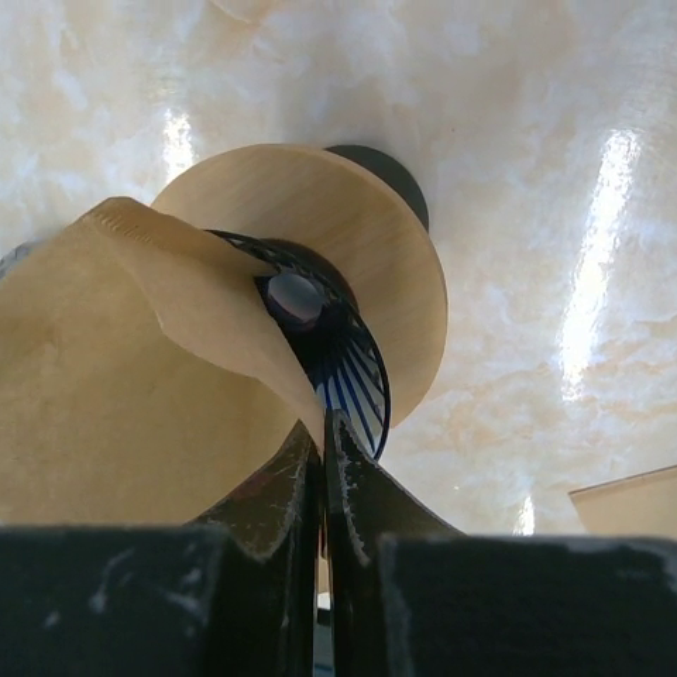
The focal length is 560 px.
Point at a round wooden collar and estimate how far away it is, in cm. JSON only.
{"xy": [305, 196], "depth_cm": 17.7}
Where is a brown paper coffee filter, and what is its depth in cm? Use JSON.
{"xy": [102, 416], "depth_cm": 14.2}
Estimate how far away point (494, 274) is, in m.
0.323
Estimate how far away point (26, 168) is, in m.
0.357
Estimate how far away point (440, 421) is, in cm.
37.5
